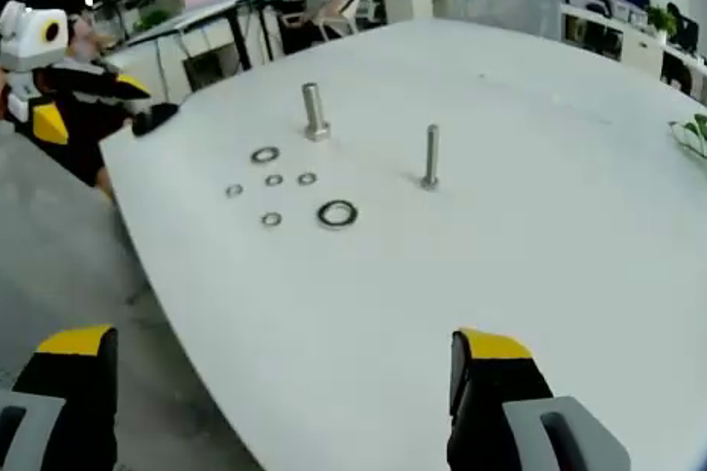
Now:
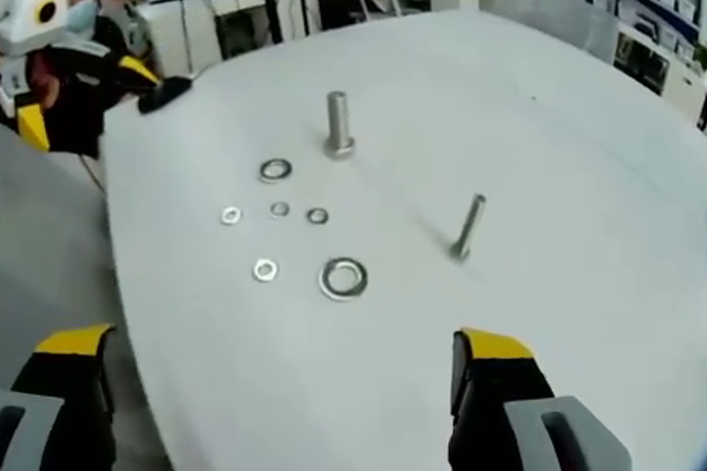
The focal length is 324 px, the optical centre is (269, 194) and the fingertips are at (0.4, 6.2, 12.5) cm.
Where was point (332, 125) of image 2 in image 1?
[309, 112]
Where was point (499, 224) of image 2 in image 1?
[465, 166]
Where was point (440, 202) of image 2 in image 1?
[407, 155]
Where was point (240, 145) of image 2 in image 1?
[231, 142]
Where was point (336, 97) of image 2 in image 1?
[309, 88]
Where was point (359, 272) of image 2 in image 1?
[350, 209]
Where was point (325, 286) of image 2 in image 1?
[322, 221]
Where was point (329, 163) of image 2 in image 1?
[311, 144]
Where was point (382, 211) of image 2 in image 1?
[360, 168]
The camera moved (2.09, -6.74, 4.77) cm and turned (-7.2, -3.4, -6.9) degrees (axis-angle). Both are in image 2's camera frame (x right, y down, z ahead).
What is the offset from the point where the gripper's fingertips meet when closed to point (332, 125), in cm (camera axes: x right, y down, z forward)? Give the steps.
Match in image 1: (309, 112)
Lens distortion: small
Corrected for the turn = (309, 112) rotated by (7.2, 3.4, 6.9) degrees = (343, 73)
Shift in y = 73 - 125 = -52 px
Pixels from centre = 73 - 194 = -121 px
Depth = (focal length × move down - pixels from centre × move ahead) / shift = (324 × (-6.74) - (-121) × 4.77) / (-52) = (-2183.76 - (-577.17)) / (-52) = -1606.59 / (-52) = 30.9 cm
Right of the camera ≈ 6.1 cm
Down from the camera ≈ -6.8 cm
Offset = (right, down, depth) - fingertips = (6.1, -6.8, 30.9) - (0.4, 6.2, 12.5) = (5.7, -13.0, 18.4) cm
Between the fingers? no
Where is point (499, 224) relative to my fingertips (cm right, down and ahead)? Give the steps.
Match in image 1: (465, 166)
Lens distortion: too large to triangulate
Estimated depth ≈ 21.6 cm
Right of the camera ≈ 18.8 cm
Down from the camera ≈ 2.4 cm
Offset = (right, down, depth) - fingertips = (18.8, 2.4, 21.6) - (0.4, 6.2, 12.5) = (18.4, -3.8, 9.1) cm
Between the fingers? no
